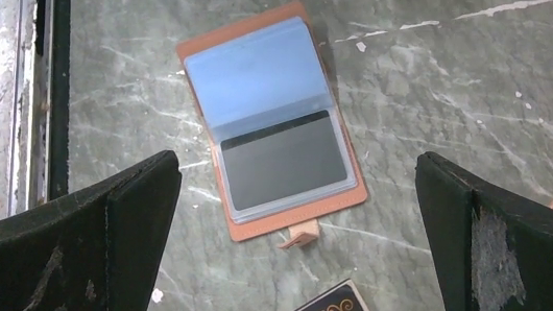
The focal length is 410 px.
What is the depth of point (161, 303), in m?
0.299
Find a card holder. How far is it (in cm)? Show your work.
Position in the image: (287, 170)
Endpoints: (235, 24), (301, 222)
Span in the image = √((301 - 235)² + (222 - 24)²) = 209 px
True span ≈ 15.6 cm
Depth = focal length × true span / span in the image = 410 × 15.6 / 209 = 30.6 cm
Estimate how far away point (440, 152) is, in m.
0.298
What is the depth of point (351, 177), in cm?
30.1
